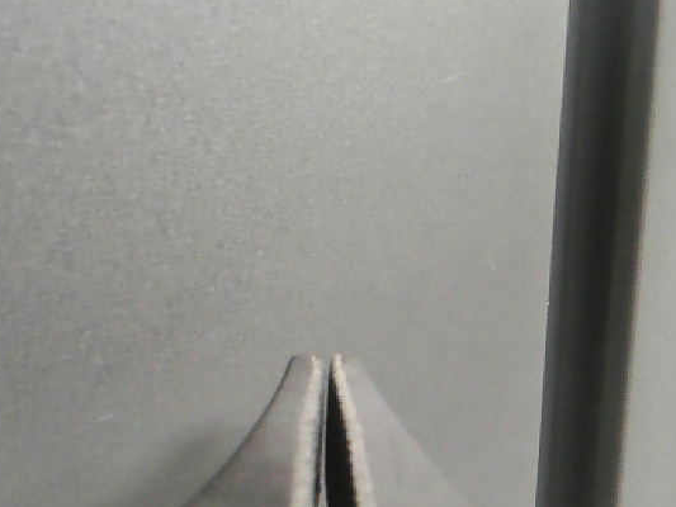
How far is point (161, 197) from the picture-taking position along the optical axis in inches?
6.51

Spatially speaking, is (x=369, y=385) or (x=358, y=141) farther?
(x=358, y=141)

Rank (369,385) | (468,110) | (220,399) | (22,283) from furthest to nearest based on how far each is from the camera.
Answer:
(468,110)
(220,399)
(22,283)
(369,385)

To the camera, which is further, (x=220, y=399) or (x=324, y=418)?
(x=220, y=399)

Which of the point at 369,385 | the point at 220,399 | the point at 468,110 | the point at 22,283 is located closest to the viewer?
the point at 369,385

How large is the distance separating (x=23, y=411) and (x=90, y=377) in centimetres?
1.7

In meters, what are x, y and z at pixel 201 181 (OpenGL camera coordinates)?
(-0.038, 0.020, -0.172)

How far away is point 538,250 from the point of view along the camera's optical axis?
0.317m

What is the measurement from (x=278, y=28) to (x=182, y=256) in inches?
2.85

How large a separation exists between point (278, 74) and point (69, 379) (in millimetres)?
102

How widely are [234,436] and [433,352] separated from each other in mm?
100

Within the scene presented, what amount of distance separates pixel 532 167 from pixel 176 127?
190mm

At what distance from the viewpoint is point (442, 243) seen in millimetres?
256

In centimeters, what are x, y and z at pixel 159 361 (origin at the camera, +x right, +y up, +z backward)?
(-4.9, -3.0, -17.3)

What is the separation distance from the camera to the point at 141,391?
171mm

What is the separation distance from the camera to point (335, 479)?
0.094 meters

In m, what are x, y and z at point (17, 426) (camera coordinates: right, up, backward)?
(-0.077, -0.041, -0.152)

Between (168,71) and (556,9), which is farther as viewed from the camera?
(556,9)

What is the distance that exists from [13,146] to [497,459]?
0.268 metres

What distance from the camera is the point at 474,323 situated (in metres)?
0.282

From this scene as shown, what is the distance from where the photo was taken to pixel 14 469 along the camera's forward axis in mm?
154

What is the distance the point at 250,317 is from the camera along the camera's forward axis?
19.1cm

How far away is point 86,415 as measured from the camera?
162 millimetres
